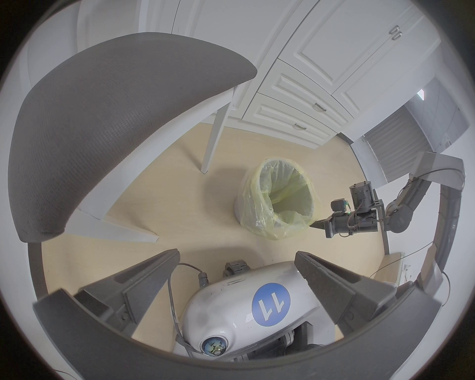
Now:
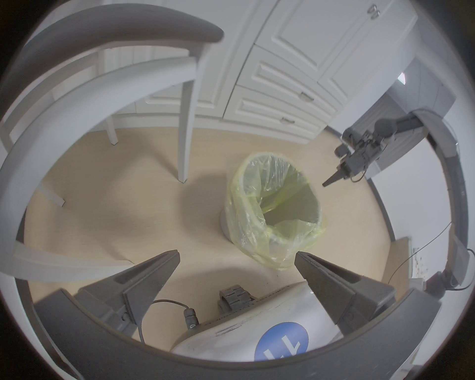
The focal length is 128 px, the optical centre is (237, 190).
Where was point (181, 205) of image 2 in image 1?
[202, 192]
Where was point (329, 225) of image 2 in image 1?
hidden
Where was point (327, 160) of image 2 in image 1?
[334, 165]
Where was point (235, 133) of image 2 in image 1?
[251, 133]
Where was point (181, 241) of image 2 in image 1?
[200, 221]
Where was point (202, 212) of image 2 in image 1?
[219, 199]
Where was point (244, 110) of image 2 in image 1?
[261, 114]
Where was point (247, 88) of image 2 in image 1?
[266, 96]
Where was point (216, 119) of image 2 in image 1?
[235, 119]
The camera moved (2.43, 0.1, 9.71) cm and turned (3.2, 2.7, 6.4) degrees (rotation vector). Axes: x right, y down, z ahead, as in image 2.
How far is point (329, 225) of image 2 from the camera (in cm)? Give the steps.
Same point in image 1: hidden, so can't triangulate
Depth ≈ 65.0 cm
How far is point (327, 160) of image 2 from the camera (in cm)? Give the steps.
Same point in image 1: (334, 165)
Lens distortion: too large to triangulate
Depth ≈ 108.7 cm
